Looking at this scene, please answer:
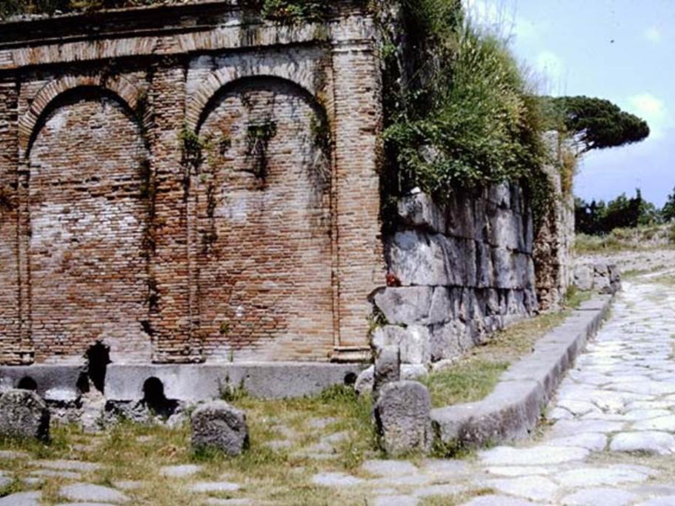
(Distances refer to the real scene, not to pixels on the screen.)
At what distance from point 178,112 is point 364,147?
101 inches

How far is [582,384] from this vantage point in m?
8.89

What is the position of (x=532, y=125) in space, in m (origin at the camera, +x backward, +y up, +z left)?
(-12.98, 1.99, -3.05)

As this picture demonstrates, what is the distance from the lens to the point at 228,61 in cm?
1064

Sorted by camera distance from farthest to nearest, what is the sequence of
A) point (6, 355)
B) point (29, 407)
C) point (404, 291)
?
point (6, 355) → point (404, 291) → point (29, 407)

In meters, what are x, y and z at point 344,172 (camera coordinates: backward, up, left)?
(-10.05, 0.97, -0.09)

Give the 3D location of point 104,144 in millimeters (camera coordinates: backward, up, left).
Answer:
(-11279, 1460, 3149)

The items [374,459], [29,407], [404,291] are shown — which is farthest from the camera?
[404,291]

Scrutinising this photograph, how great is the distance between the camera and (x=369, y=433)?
713 cm

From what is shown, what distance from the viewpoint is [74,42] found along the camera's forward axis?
11237mm

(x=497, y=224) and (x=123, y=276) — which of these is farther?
(x=497, y=224)

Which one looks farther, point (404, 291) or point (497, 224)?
point (497, 224)

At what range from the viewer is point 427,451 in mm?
6284

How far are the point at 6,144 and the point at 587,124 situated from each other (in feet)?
117

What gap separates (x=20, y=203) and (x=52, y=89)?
1629 mm

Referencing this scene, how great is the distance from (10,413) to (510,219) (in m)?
8.74

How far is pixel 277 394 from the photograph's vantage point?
9964 mm

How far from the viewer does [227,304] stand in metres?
10.5

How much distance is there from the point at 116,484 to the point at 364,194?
196 inches

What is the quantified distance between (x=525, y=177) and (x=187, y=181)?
6111mm

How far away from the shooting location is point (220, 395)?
10185 millimetres

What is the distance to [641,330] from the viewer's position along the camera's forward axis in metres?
14.0

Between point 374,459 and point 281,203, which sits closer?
point 374,459
